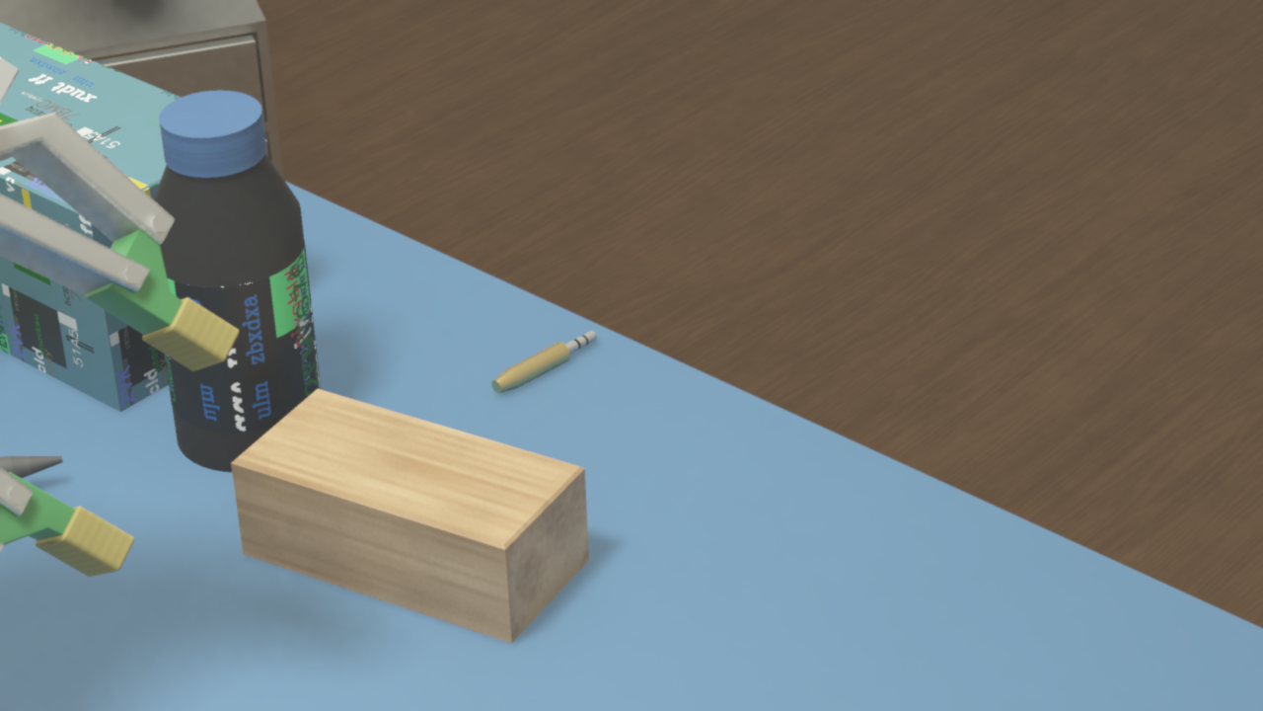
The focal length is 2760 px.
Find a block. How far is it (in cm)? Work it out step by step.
Location: (412, 513)
Edges: (232, 462), (582, 565)
Apparent size = √((582 - 232)² + (565 - 462)²) = 365 px
Actual size ≈ 10.5 cm
Distance from the camera = focal length × actual size / apparent size = 2760 × 10.5 / 365 = 79.4 cm
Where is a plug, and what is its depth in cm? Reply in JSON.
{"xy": [540, 363], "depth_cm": 88.4}
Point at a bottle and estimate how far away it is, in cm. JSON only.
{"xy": [234, 275], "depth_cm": 81.0}
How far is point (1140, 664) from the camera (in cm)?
75.6
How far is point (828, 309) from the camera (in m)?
2.701
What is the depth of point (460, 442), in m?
0.796
